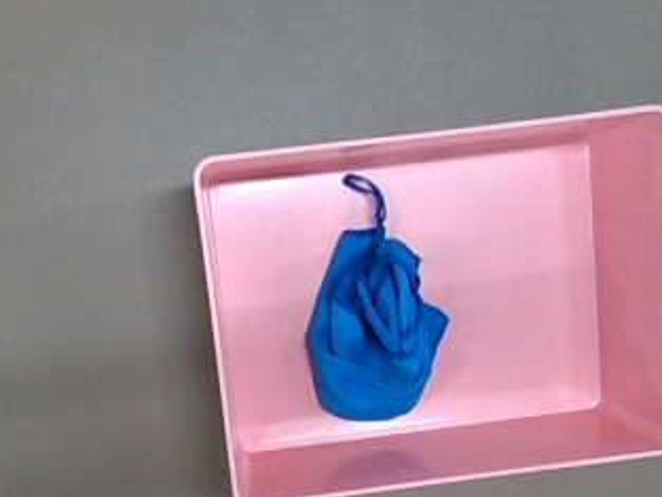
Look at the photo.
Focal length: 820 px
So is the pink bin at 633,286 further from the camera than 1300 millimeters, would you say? No
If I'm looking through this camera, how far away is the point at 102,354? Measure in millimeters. 626 millimeters
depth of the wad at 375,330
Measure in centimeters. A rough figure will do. 63 centimeters
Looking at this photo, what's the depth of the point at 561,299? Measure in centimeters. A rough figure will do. 68 centimeters
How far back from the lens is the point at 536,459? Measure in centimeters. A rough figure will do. 61 centimeters
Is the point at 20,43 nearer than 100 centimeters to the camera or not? Yes
